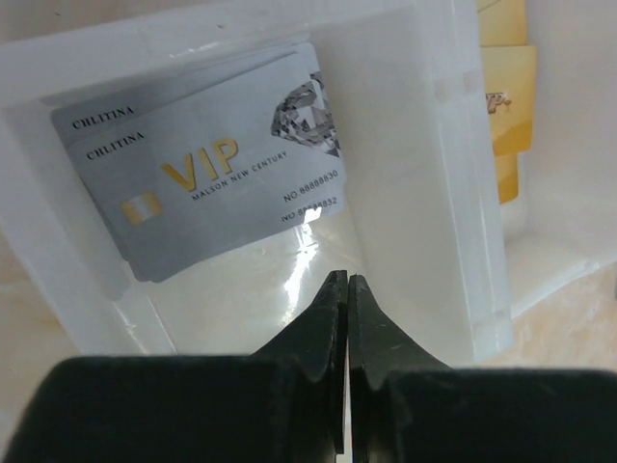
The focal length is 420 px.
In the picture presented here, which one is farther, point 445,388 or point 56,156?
point 56,156

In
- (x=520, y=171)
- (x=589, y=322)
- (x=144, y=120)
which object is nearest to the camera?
(x=144, y=120)

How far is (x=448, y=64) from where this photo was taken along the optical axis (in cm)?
11.9

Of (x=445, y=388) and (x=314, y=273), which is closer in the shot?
(x=445, y=388)

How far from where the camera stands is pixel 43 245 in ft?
0.309

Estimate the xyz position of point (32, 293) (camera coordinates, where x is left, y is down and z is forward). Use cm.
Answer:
(10.5, 2.4, 16.7)

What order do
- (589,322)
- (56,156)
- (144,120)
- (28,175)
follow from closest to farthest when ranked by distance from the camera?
(28,175) → (56,156) → (144,120) → (589,322)

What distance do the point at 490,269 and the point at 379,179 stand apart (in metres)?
0.055

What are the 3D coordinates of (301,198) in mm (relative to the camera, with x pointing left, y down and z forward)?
(3, -13, 170)

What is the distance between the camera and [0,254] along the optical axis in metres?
0.160

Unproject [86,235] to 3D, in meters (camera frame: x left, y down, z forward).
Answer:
(0.057, 0.001, 0.113)

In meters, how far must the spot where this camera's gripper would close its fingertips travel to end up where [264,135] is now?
0.063

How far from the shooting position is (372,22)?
4.77 inches

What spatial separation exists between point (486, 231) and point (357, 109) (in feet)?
0.217

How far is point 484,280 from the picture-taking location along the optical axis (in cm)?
14.7

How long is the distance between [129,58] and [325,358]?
2.88 inches

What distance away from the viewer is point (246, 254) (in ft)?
0.631

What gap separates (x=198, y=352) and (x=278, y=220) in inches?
3.00

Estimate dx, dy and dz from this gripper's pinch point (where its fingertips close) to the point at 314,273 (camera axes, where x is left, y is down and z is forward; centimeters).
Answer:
(1.0, 0.2, 6.0)

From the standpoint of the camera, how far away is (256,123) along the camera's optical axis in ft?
0.511

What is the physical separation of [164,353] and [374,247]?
10.4 cm

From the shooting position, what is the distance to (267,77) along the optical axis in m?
0.152

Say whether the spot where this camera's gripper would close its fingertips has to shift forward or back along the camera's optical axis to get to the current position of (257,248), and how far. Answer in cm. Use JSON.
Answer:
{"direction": "forward", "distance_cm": 4.5}

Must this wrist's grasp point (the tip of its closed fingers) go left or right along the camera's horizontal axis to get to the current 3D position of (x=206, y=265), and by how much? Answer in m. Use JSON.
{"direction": "left", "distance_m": 0.058}

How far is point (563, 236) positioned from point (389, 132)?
0.522ft

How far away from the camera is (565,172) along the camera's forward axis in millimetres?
218

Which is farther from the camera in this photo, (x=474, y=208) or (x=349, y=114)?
(x=349, y=114)
